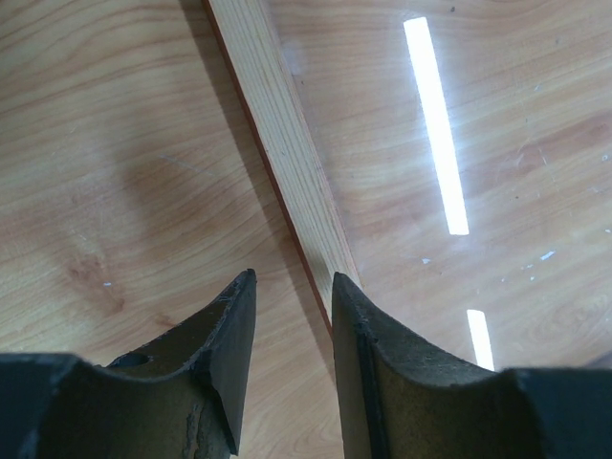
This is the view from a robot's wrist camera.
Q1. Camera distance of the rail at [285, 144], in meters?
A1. 0.156 meters

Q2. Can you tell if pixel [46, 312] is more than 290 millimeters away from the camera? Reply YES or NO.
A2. NO

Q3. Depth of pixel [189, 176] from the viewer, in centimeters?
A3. 15.1 centimeters

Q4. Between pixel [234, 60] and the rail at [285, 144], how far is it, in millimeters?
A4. 34 millimeters

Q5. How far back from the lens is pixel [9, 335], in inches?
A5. 5.9 inches

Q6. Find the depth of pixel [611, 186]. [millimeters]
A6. 211 millimeters

